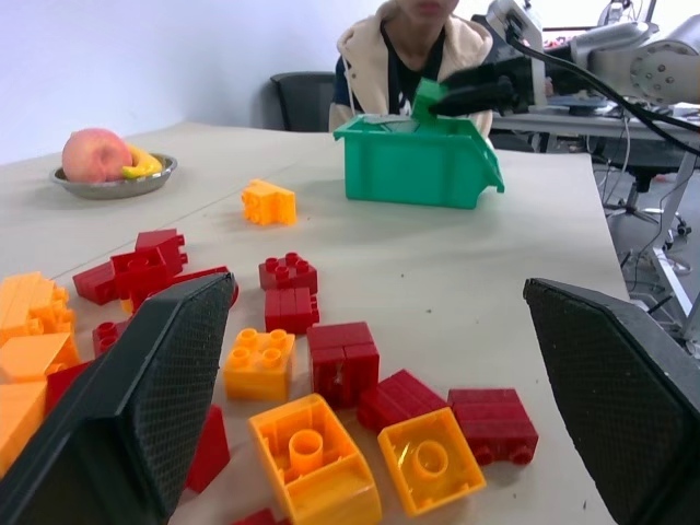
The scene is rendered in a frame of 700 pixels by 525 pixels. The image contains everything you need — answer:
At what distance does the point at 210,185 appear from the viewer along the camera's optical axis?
0.562 m

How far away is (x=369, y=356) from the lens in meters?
0.209

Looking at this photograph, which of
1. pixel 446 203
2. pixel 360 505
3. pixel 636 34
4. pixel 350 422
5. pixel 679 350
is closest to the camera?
pixel 679 350

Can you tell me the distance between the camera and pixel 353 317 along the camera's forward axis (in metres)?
0.298

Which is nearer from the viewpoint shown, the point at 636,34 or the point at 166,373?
the point at 166,373

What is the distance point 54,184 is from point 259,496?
1.830 ft

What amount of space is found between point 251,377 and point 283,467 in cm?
6.0

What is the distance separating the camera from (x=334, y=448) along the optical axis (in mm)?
174

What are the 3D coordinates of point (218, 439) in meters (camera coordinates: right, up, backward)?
(-0.056, -0.075, -0.182)

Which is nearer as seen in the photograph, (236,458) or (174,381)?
(174,381)

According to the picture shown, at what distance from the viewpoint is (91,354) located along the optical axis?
0.250 m

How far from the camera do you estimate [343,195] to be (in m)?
0.538

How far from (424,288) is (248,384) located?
0.523ft

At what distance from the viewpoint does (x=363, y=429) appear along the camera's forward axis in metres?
0.207

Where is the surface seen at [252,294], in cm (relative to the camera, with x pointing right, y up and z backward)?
(-7.3, -2.3, -32.5)

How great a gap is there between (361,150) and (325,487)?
1.243ft

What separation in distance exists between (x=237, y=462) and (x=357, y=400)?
0.063 m

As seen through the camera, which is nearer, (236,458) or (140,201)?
(236,458)

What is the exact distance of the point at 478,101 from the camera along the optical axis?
45.0 centimetres

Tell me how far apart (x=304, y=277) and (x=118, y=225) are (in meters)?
0.243

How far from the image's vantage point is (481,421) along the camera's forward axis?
18.9 cm

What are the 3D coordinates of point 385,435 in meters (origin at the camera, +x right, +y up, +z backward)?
(0.014, -0.068, -0.169)

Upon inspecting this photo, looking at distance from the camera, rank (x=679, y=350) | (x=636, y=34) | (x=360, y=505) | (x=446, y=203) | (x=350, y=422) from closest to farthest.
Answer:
(x=679, y=350) < (x=360, y=505) < (x=350, y=422) < (x=636, y=34) < (x=446, y=203)
